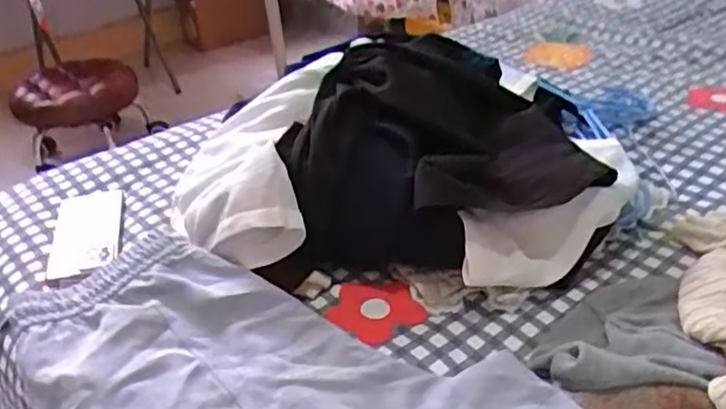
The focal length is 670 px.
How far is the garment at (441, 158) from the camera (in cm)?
72.6
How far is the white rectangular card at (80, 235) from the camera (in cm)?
77.2
